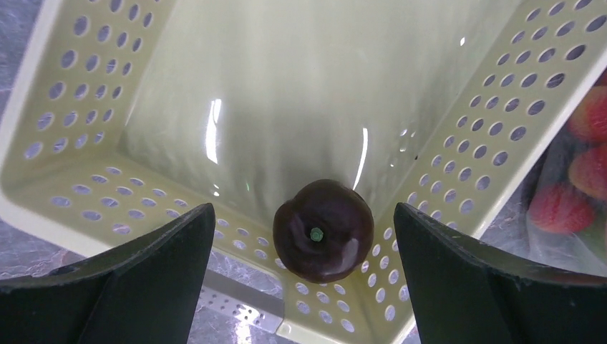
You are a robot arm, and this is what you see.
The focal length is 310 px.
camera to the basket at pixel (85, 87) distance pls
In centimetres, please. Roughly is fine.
Somewhere near 15 centimetres.
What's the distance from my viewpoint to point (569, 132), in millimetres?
Close to 207 millimetres.
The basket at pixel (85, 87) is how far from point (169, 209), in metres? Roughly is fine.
Somewhere around 0.08 metres.
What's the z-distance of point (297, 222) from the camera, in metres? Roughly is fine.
Roughly 0.18 metres from the viewpoint.
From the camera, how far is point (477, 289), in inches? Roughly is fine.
It's roughly 3 inches from the lens.
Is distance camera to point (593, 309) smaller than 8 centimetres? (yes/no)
Yes
